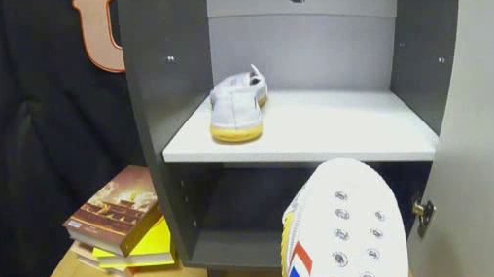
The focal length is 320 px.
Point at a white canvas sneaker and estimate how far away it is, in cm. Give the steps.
Location: (236, 121)
Edges: (211, 114), (261, 114)
Apparent size = 261 - 211 = 50 px
Physical size ≈ 5.4 cm
Depth = focal length * physical size / apparent size = 320 * 5.4 / 50 = 34.6 cm
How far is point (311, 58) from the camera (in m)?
0.532
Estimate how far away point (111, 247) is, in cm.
47.0
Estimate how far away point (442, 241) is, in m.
0.333
